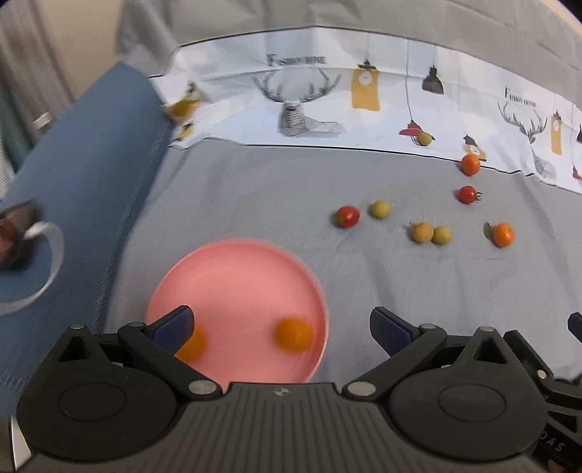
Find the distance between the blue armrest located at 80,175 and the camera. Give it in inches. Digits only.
10

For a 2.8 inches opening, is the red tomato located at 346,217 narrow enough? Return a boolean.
True

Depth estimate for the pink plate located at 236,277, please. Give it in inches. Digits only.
12

